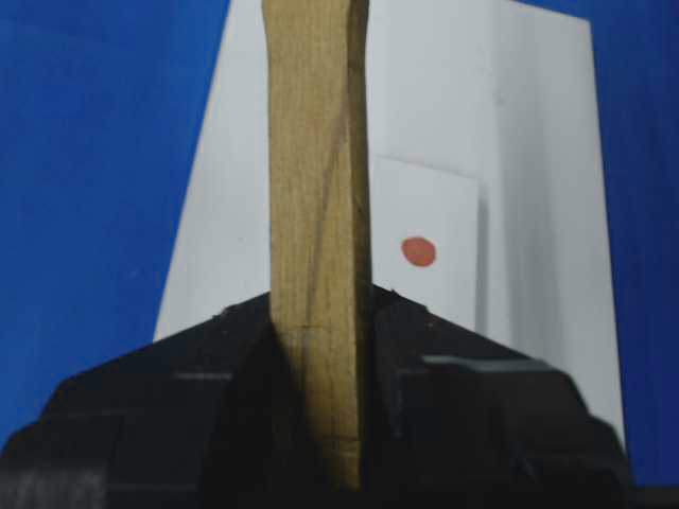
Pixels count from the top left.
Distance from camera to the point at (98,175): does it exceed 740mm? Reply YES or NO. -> NO
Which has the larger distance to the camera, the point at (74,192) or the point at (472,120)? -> the point at (472,120)
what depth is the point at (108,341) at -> 303mm
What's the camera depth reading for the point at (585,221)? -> 386mm
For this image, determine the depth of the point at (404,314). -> 118mm
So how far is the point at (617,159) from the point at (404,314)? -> 339mm
